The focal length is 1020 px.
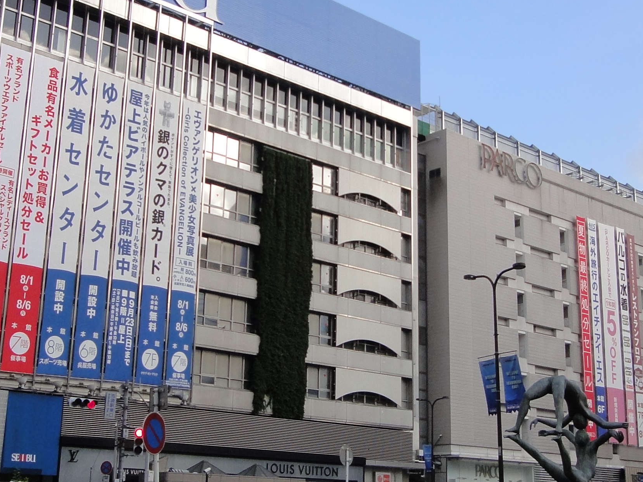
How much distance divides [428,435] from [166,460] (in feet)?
69.0

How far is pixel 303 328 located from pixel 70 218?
1618 centimetres

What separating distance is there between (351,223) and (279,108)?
28.0 ft

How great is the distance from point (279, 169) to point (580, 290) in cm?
2815

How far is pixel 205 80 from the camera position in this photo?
2239 inches

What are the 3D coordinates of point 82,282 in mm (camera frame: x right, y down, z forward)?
(-11414, 1988, 48882)

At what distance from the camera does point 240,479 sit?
5542cm

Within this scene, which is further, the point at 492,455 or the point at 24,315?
the point at 492,455

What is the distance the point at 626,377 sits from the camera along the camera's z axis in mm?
76158

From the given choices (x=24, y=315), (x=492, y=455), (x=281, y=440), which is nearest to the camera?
(x=24, y=315)

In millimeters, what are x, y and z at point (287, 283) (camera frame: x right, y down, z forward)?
(-1949, 2430, 58432)

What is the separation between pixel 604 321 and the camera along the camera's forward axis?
76.2 metres

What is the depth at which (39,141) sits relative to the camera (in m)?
48.2

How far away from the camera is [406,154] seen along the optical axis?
68765mm

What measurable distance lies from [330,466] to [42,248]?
2270cm

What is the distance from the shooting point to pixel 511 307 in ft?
234

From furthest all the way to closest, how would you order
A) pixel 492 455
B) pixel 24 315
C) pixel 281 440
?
pixel 492 455 → pixel 281 440 → pixel 24 315

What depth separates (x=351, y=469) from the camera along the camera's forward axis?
201ft

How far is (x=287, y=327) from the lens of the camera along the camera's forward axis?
5817 cm

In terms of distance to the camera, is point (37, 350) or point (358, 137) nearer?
point (37, 350)

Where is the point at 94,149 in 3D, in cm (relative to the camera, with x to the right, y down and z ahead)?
(-1120, -451, 5019)

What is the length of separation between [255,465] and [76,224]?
17.1 meters

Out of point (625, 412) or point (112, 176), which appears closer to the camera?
point (112, 176)
